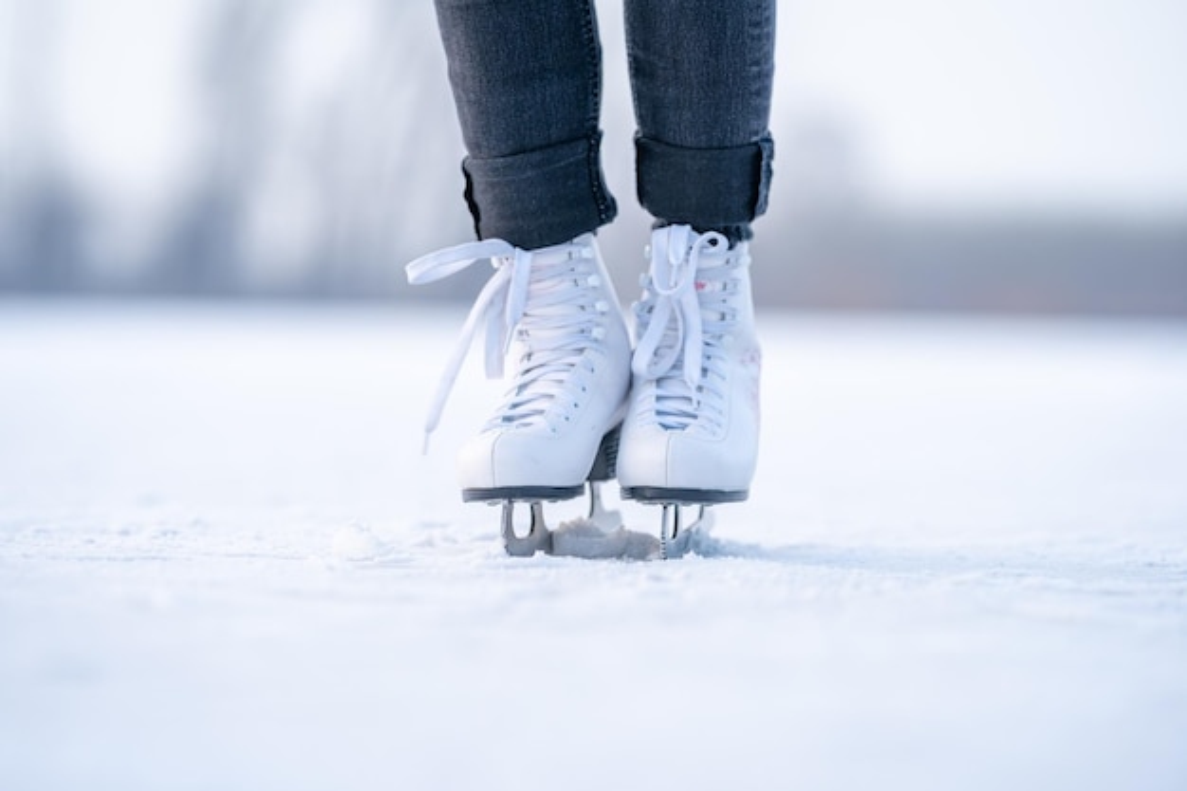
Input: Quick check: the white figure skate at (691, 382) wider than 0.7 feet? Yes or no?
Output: no
